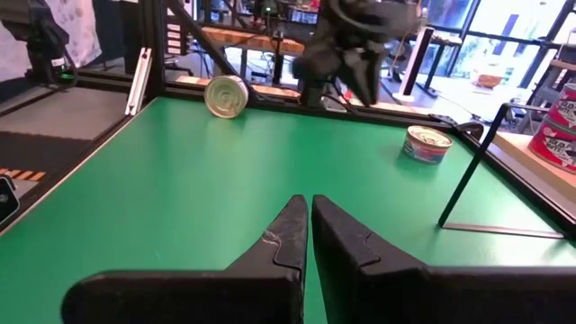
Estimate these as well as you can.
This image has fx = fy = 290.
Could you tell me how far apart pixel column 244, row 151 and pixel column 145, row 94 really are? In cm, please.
31.5 centimeters

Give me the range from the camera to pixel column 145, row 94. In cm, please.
65.7 centimeters

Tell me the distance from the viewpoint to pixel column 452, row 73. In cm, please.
405.5 centimeters

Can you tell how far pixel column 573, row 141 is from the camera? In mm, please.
256 millimeters

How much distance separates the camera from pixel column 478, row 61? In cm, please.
390.3 centimeters

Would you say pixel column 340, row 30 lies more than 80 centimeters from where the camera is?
no

